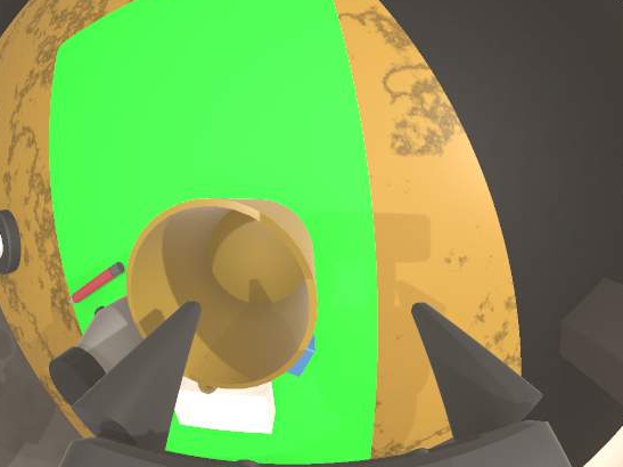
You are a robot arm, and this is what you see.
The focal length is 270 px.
For the tool tip to get to the box located at (227,408), move it 0.06 m to the left, 0.14 m down and 0.04 m forward.
To line the gripper up with the mug, it needs to move 0.06 m to the left.
To face point (238,7) head-on, the hand should translate 0.05 m to the left and 0.20 m up.
Distance from the claw tips to the marker is estimated at 0.22 m.
Centering the tool tip on point (179,37) calls for a sideways translation of 0.11 m to the left.
In the pointing direction, the distance still to close between the jaws and the mug is 0.09 m.
The distance separating point (70,90) from the fingertips is 0.33 m.
Along the gripper's pointing direction, point (179,37) lies ahead of the fingertips by 0.16 m.
